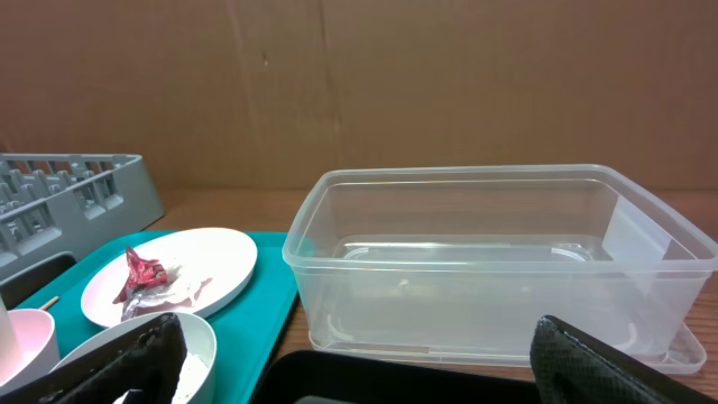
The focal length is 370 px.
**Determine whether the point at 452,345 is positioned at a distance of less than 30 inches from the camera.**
Yes

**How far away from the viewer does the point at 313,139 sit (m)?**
0.623 metres

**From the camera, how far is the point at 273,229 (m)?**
0.538 metres

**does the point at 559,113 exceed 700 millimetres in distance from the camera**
No

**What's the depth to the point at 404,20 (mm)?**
515 millimetres

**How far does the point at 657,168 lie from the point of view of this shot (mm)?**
544 millimetres

